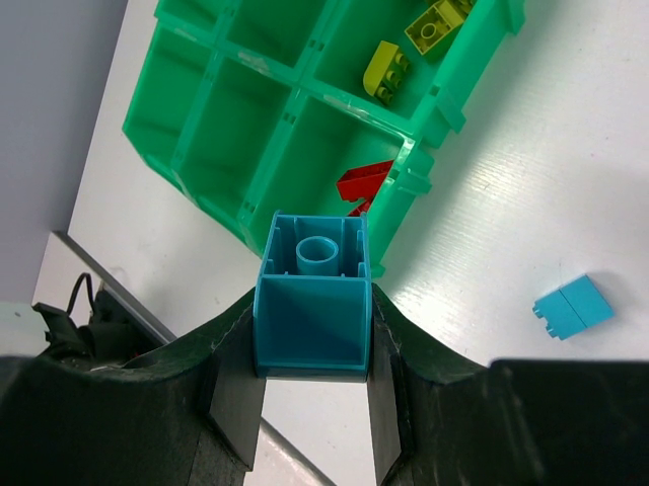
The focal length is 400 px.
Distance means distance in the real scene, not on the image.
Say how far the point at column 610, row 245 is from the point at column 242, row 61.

13.8 in

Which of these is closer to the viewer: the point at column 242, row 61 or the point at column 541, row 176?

The point at column 541, row 176

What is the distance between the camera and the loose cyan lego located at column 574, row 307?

10.8 in

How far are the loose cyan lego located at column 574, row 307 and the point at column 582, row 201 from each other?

3.3 in

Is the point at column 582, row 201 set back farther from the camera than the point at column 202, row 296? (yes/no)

No

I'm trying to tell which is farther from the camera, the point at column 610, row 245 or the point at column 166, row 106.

The point at column 166, row 106

